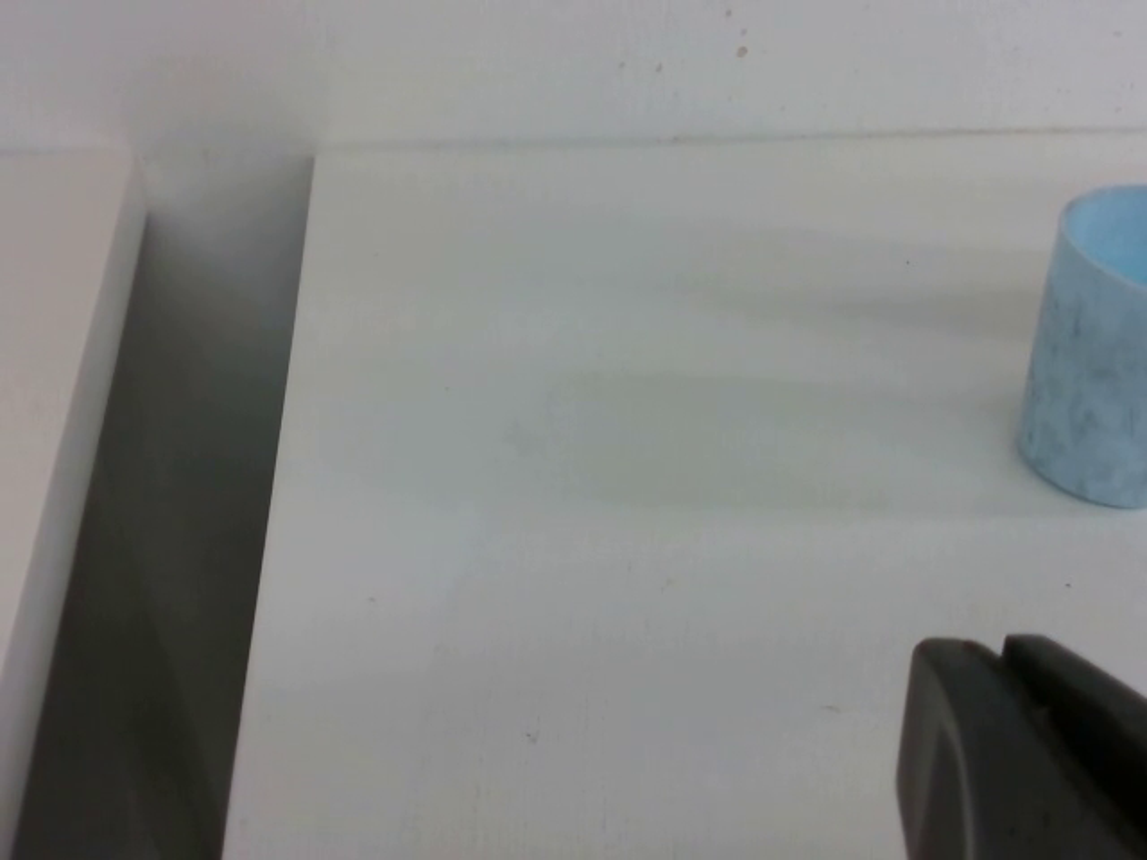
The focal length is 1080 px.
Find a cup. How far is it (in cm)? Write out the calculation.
Pixel: (1085, 398)
Endpoints: (1082, 196), (1082, 497)
Size in pixels = 497 − 196 = 301 px
True size ≈ 9.8 cm
Depth = focal length × true size / size in pixels = 1080 × 9.8 / 301 = 35.2 cm
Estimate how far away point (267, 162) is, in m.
0.549
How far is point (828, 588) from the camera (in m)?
0.338
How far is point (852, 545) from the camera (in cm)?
35.2
